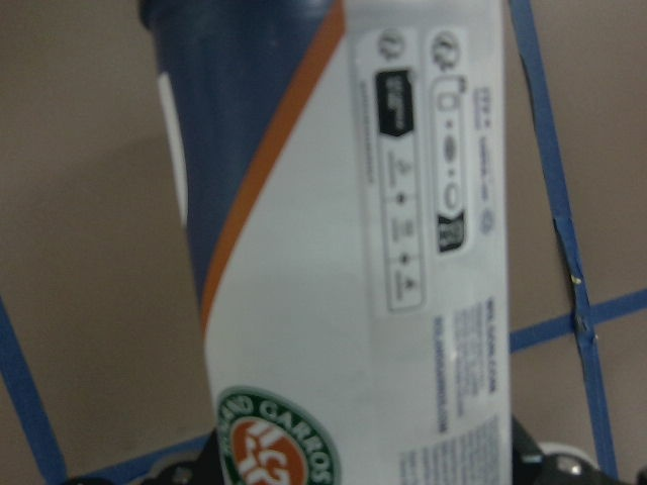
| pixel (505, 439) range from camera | 11 cm |
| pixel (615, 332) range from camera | 24 cm |
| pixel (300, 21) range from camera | 7 cm |
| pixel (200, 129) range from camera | 8 cm |
